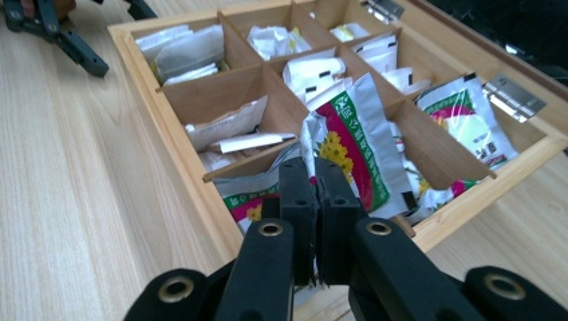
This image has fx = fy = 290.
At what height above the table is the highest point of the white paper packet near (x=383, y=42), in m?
Its top is 0.072m up.
